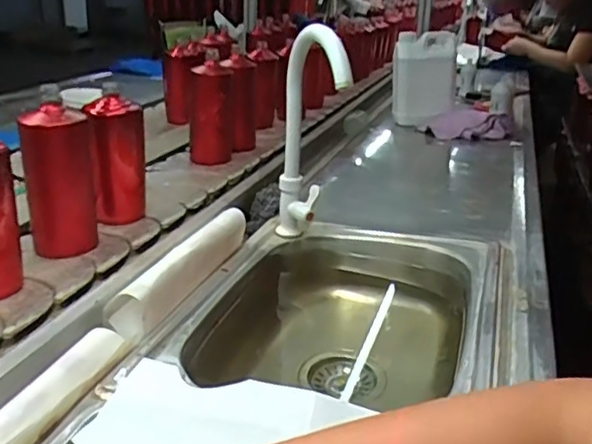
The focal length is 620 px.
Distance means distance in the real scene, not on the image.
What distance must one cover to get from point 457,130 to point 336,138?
0.41 metres

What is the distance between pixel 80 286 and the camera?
724 mm

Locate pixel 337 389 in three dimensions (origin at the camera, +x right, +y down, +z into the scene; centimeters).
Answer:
(4.8, 19.7, 73.0)

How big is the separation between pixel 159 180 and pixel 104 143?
22.9 centimetres

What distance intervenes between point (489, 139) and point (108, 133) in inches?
38.02

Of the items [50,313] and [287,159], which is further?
[287,159]

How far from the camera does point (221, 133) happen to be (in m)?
1.24

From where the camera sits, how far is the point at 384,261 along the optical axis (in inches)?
36.70

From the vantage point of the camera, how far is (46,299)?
69.0 cm

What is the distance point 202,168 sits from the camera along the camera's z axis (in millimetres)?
1199

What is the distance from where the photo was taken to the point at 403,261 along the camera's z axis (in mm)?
920

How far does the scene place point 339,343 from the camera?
89.3 centimetres

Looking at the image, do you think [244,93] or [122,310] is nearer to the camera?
[122,310]

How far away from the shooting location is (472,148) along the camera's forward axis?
4.800 feet

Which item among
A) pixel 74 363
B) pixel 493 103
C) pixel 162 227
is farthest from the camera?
pixel 493 103

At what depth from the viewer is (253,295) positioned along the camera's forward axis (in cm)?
94.5

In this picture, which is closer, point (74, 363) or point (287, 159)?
point (74, 363)

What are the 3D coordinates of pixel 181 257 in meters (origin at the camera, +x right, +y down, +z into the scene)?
(-0.140, 0.043, 0.760)

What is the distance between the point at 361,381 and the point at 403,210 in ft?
1.31

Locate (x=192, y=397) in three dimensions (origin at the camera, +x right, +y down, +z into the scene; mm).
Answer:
(-88, 150, 531)

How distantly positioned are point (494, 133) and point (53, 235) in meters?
1.10

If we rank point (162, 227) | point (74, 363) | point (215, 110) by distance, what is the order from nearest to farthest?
point (74, 363) → point (162, 227) → point (215, 110)

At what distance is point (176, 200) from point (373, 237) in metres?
0.32
